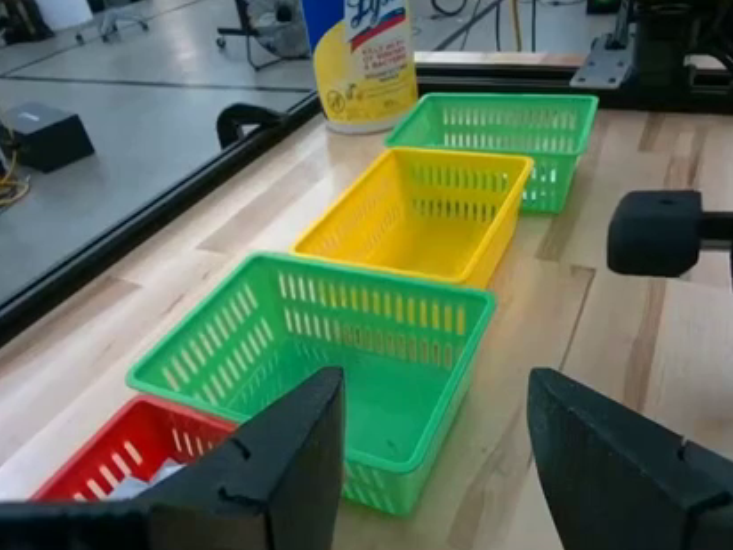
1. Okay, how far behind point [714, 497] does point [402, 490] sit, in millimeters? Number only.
168
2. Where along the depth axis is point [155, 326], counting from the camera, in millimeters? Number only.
401
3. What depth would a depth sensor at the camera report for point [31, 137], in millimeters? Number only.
2874
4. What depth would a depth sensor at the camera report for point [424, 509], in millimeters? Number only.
258
